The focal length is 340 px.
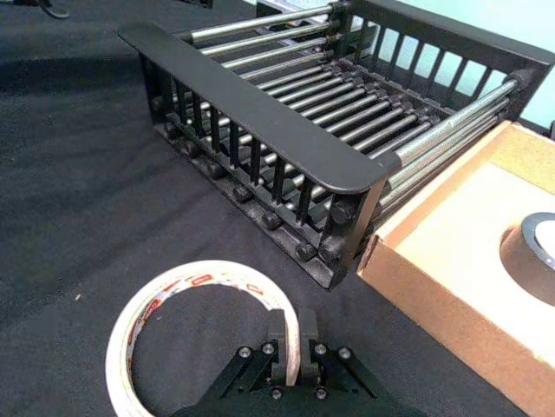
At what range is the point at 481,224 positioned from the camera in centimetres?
25.3

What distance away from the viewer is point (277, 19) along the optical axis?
0.312 meters

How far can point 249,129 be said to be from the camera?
161 millimetres

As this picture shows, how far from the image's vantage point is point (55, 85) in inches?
13.62

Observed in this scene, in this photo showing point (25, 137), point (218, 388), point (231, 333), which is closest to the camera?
point (218, 388)

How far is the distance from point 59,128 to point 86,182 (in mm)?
84

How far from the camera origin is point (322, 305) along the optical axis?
198 millimetres

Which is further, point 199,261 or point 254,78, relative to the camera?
point 254,78

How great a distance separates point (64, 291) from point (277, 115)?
152mm

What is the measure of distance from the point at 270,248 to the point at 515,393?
14.9 centimetres

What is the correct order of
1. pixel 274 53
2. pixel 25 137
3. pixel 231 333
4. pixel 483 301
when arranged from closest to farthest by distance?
pixel 231 333 → pixel 483 301 → pixel 25 137 → pixel 274 53

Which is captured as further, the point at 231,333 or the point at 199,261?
the point at 199,261

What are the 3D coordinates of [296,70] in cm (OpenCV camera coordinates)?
(1.9, -16.1, 38.5)

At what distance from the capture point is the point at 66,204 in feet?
0.771

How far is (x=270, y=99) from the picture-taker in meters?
0.181

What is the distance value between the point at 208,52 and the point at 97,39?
0.248 metres

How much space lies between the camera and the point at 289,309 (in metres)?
0.183

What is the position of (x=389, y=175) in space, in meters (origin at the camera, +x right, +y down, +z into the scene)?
(0.054, -0.019, 0.168)

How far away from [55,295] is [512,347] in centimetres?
23.3

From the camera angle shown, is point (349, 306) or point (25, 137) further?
point (25, 137)

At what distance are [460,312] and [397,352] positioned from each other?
1.55 inches

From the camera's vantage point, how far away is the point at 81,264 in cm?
20.3

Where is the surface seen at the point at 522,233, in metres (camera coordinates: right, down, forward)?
(0.152, 0.012, 0.212)
